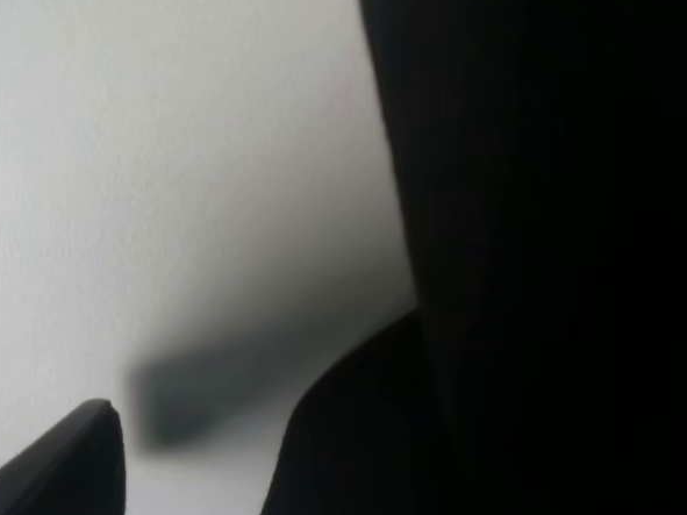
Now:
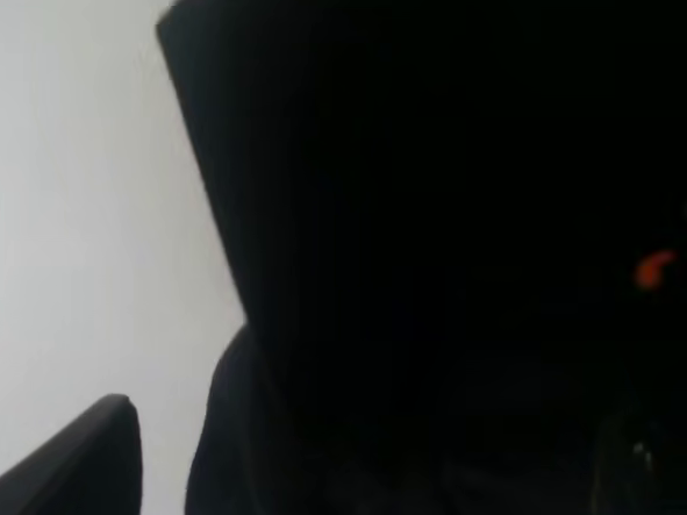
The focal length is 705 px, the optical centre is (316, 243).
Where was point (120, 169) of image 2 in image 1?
[201, 156]
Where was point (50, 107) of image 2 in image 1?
[119, 64]
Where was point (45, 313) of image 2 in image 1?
[87, 328]
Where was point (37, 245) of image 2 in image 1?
[85, 243]
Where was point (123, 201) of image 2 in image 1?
[200, 199]
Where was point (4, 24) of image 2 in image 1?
out of view
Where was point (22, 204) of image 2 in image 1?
[71, 188]
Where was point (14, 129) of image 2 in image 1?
[69, 89]
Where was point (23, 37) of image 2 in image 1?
out of view
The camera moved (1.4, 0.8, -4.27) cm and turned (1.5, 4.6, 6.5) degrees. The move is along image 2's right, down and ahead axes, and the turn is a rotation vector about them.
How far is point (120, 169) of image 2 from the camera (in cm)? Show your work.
Match in image 1: (201, 156)
Lens distortion: small
Without the rotation = (201, 156) rotated by (-1.5, -4.6, -6.5) degrees = (134, 190)
Shift in y = 190 - 169 = 21 px
Pixels from centre = 190 - 243 = -53 px
Depth = (focal length * move down - pixels from centre * move ahead) / shift = (705 * 0.8 - (-53) * (-4.27)) / 21 = (564 - 226.31) / 21 = 337.69 / 21 = 16.1 cm
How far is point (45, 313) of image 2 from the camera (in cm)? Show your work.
Match in image 1: (87, 328)
Lens distortion: small
Without the rotation = (87, 328) rotated by (-1.5, -4.6, -6.5) degrees = (34, 379)
Shift in y = 379 - 313 = 66 px
Pixels from centre = 379 - 243 = 136 px
Depth = (focal length * move down - pixels from centre * move ahead) / shift = (705 * 0.8 - 136 * (-4.27)) / 66 = (564 - (-580.72)) / 66 = 1144.72 / 66 = 17.3 cm
